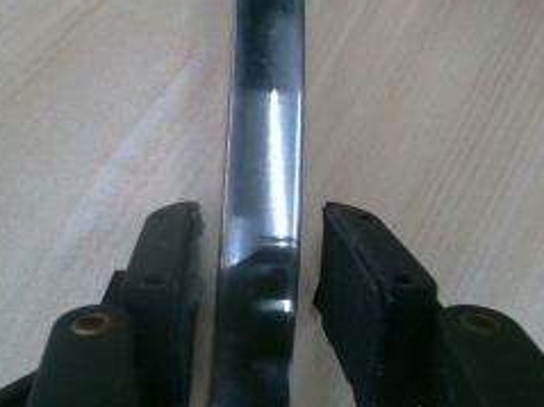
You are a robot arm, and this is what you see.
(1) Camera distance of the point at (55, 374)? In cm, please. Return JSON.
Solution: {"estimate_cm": 5.7}
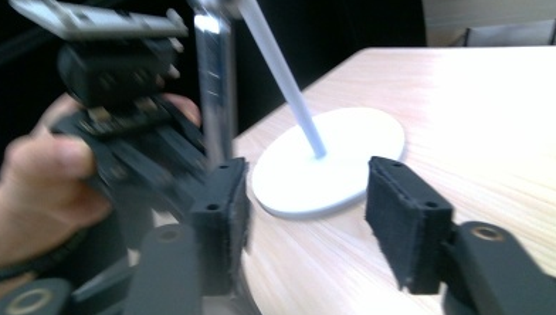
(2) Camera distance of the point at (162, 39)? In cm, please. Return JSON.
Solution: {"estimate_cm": 19.9}
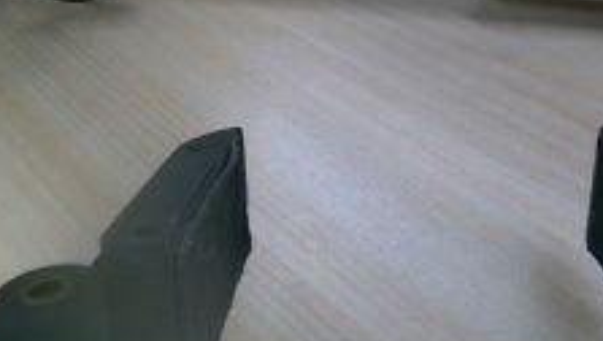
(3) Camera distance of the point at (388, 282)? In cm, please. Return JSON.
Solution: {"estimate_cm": 12.7}
